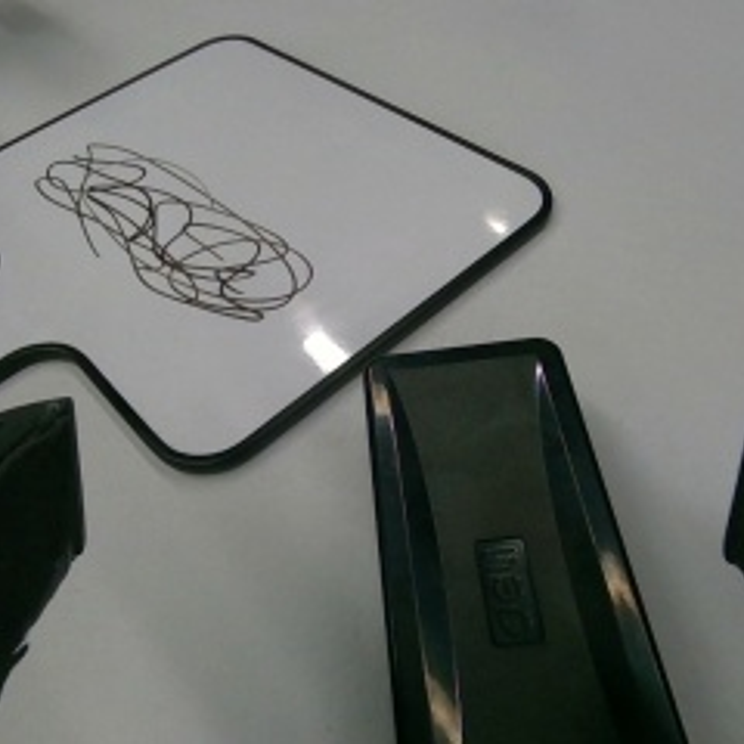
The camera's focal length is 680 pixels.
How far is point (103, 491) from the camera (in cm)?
18.6
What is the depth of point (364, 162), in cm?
25.6
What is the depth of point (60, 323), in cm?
22.4
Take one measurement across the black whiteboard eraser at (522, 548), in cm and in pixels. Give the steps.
Physical size ≈ 4.7 cm
Opposite edges: (383, 561), (621, 539)
Apparent size = √((621 − 383)² + (561 − 539)²) = 239 px
